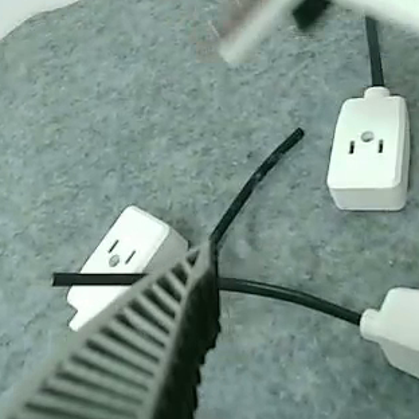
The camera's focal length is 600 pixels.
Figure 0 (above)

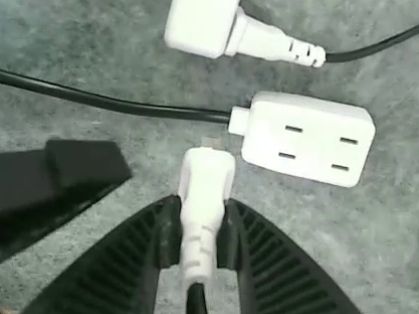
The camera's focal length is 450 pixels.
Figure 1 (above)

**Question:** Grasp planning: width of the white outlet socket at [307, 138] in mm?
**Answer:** 33 millimeters.

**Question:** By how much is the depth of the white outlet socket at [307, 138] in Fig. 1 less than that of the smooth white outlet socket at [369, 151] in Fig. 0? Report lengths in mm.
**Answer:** 67 millimeters.

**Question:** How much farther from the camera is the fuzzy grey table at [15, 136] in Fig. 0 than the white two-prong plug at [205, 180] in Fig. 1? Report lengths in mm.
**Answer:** 252 millimeters.

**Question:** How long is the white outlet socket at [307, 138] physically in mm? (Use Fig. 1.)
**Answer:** 58 millimeters.

